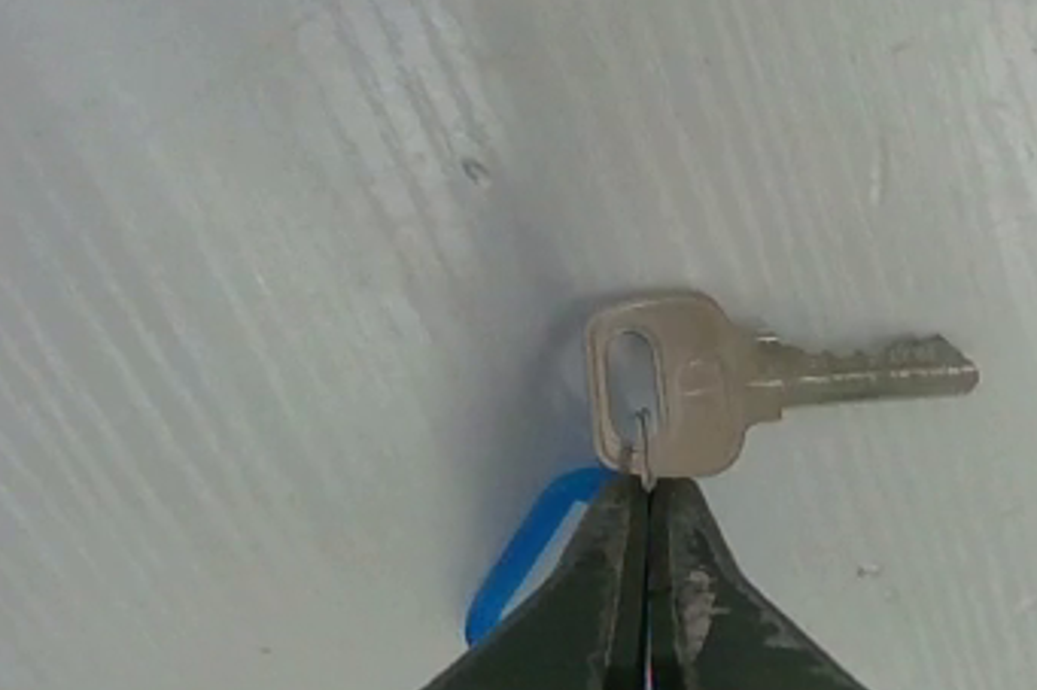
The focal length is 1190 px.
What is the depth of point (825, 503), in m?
0.170
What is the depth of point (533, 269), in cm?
15.5
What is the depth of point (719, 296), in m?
0.157
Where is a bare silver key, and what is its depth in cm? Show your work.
Pixel: (725, 378)
Edges: (591, 384), (974, 384)
Apparent span = 974 - 591 = 383 px
True span ~ 5.2 cm
Depth = focal length * true span / apparent span = 1190 * 5.2 / 383 = 16.2 cm
